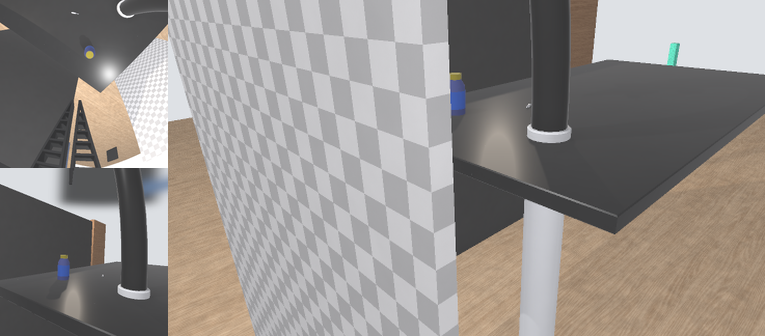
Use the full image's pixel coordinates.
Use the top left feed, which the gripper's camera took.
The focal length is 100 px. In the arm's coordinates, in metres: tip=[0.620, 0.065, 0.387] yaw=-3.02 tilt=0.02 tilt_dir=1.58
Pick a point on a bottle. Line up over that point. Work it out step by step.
Bottle: at (89, 52)
Going straight down, the gripper lands at: (85, 50)
Gap right in the image ≈ 0.017 m
Gap up in the image ≈ -0.003 m
Image right, in the arm's axes = (cos(yaw), sin(yaw)) = (cos(-3.02), sin(-3.02)) = (-0.993, -0.121)
Image up, in the arm's axes = (-sin(yaw), cos(yaw)) = (0.121, -0.993)
Move = gap right · image right + gap up · image up = 0.017 · (-0.993, -0.121) + (-0.003) · (0.121, -0.993) = (-0.017, 0.001) m
Target = tip + move = (0.620, 0.065) + (-0.017, 0.001) = (0.603, 0.066) m
Length of the move = √((-0.017)² + 0.001²) = 0.017 m
Already lined up (within 0.02 m)? 0.017 < 0.02, so yes
